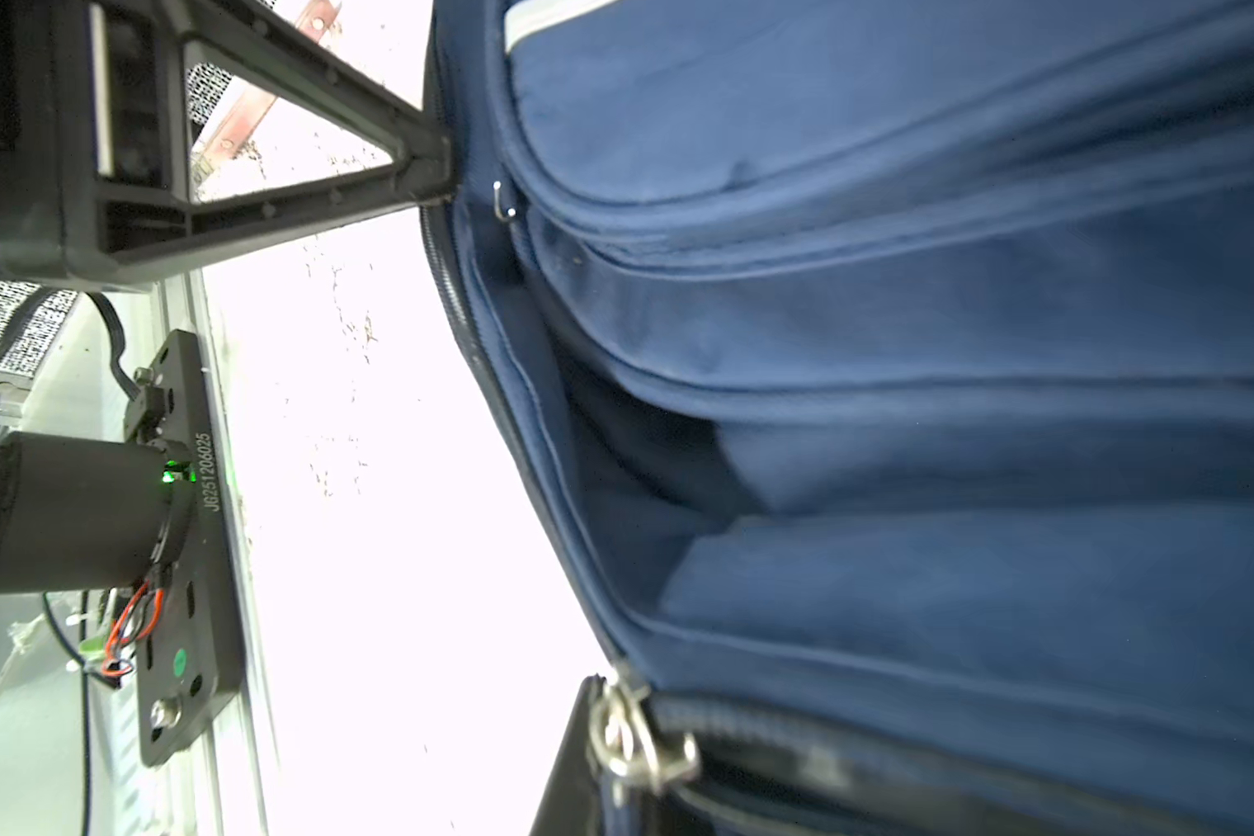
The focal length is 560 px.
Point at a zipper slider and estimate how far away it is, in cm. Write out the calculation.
Pixel: (634, 761)
Edges: (613, 681), (663, 792)
Size in the image = √((663 − 613)² + (792 − 681)²) = 122 px
Physical size ≈ 1.7 cm
Distance = focal length × physical size / size in the image = 560 × 1.7 / 122 = 7.8 cm
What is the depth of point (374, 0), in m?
0.285
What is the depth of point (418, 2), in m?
0.260
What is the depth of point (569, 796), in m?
0.068
